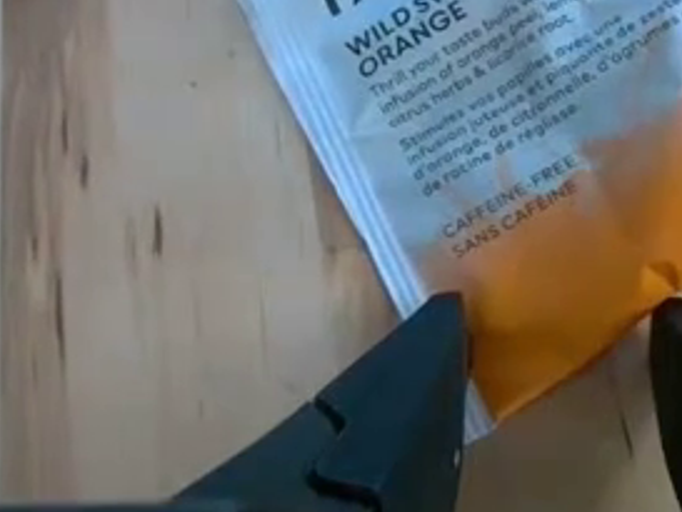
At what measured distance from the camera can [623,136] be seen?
109 mm

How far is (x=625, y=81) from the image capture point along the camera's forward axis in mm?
110

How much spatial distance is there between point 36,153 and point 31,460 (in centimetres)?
4.6

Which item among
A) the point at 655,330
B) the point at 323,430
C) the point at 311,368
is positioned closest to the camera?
the point at 323,430

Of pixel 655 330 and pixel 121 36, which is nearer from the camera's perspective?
pixel 655 330

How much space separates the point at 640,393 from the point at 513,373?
2.0 cm

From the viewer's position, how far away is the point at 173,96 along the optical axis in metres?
0.134

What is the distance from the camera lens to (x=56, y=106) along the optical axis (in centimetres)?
13.6

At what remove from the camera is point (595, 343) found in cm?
10.7

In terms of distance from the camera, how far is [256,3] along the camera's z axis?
135 mm

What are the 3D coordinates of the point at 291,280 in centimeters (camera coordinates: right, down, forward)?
(-0.7, 0.4, 12.5)

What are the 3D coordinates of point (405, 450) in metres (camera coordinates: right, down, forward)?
(0.006, 0.016, 0.068)

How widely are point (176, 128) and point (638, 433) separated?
84 mm

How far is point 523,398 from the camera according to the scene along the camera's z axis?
110 mm

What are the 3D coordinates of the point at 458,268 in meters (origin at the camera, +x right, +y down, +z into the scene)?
(0.017, 0.002, 0.115)

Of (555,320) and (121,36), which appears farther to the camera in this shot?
(121,36)

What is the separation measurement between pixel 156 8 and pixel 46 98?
2.2cm

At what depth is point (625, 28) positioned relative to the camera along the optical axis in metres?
0.111

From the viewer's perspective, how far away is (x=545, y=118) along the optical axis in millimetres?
114

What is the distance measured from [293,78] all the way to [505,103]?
0.115 feet

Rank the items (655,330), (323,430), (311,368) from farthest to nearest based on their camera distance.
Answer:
(311,368) → (655,330) → (323,430)

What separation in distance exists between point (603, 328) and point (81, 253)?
0.078m

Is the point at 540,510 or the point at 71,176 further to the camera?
the point at 71,176
